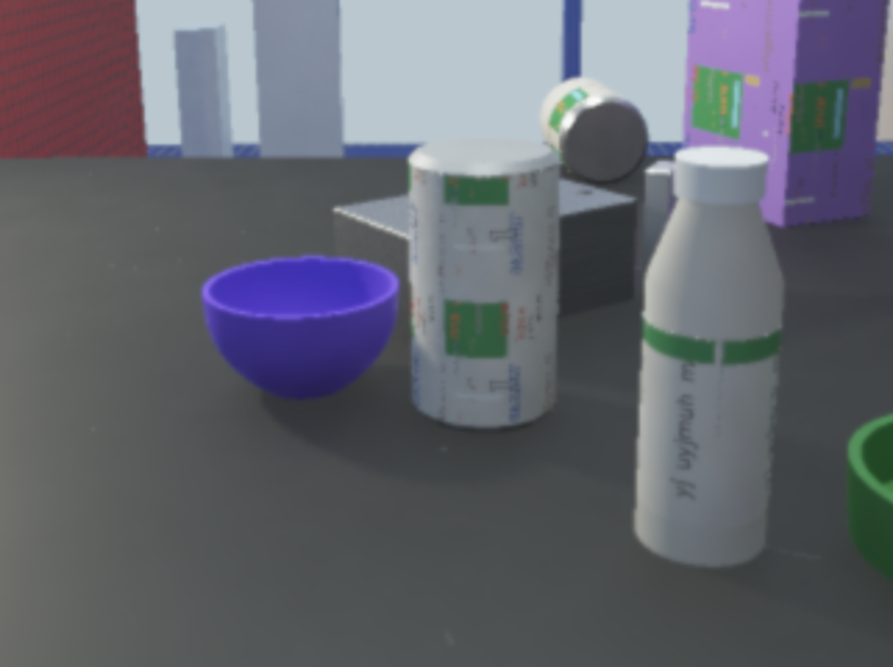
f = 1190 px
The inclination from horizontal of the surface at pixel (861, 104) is 90°.
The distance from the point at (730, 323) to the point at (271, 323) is 21.4 centimetres.
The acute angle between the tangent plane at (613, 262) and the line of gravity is 0°.
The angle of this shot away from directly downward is 70°.
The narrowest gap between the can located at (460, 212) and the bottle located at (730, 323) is 8.2 centimetres.
